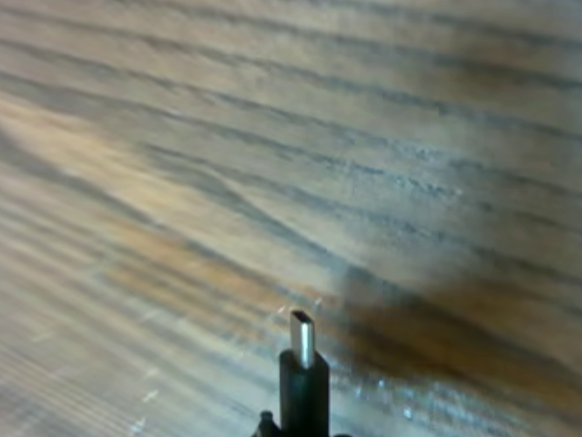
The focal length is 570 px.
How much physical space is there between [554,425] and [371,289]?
4.2cm

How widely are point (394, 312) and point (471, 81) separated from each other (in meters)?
0.04

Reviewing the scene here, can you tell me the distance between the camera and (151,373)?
0.13m

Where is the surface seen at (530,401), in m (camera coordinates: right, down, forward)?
(0.045, 0.034, 0.101)

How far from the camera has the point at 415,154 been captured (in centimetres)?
10.2

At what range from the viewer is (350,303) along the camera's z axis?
0.363ft

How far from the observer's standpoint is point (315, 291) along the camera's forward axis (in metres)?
0.11

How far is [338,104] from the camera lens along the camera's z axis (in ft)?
0.35

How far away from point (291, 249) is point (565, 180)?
52 mm

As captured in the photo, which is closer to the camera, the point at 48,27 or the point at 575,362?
the point at 575,362

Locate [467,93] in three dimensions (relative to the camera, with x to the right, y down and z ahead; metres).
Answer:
(0.030, -0.021, 0.097)

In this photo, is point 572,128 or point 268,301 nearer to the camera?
point 572,128

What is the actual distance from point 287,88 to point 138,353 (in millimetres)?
69

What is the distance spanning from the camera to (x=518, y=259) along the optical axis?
9.8 centimetres

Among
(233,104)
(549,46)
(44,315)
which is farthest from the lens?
(44,315)

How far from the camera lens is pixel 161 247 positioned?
124 millimetres

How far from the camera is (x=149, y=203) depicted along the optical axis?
0.12 m

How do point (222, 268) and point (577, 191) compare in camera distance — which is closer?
point (577, 191)

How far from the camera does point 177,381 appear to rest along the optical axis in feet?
0.42

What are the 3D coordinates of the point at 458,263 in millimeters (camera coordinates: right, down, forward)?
(31, 8, 102)

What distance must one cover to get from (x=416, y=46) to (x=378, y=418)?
2.82 inches

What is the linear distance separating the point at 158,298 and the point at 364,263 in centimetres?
4.8

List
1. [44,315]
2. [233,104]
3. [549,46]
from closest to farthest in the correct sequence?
[549,46]
[233,104]
[44,315]
